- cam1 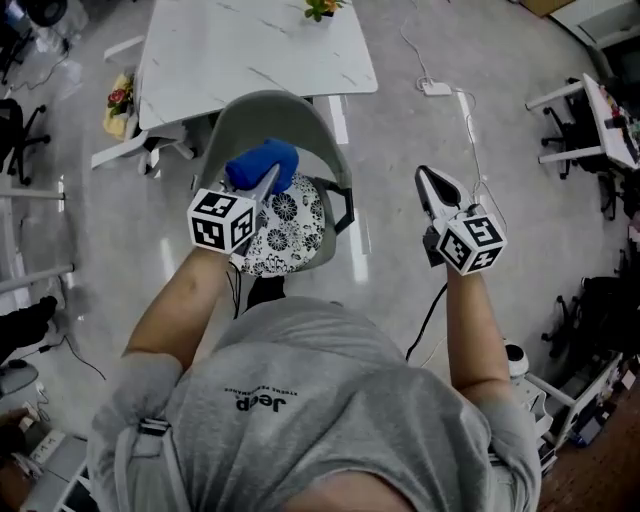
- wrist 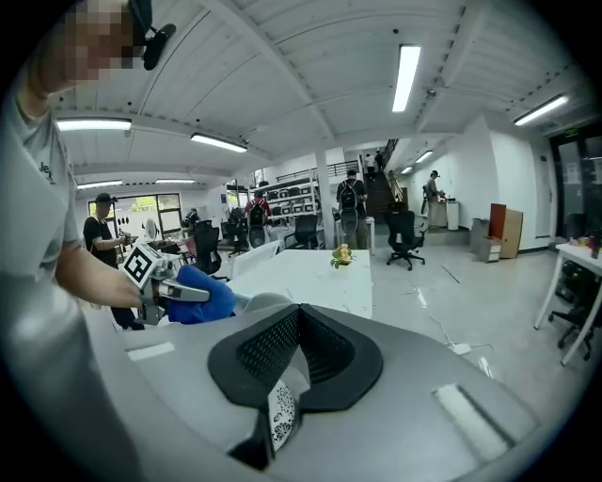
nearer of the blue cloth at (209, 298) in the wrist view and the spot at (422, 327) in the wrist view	The blue cloth at (209, 298) in the wrist view.
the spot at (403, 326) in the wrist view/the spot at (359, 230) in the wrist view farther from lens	The spot at (359, 230) in the wrist view.
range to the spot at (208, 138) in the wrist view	1.85 meters.
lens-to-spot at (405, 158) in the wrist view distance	4.08 meters.
